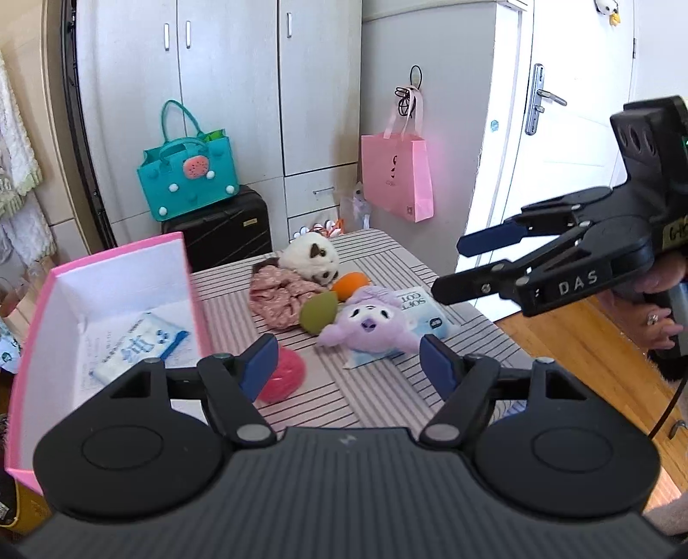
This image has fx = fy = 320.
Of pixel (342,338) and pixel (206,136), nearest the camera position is pixel (342,338).
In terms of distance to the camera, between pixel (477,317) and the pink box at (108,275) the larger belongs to pixel (477,317).
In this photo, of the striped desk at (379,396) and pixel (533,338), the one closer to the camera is the striped desk at (379,396).
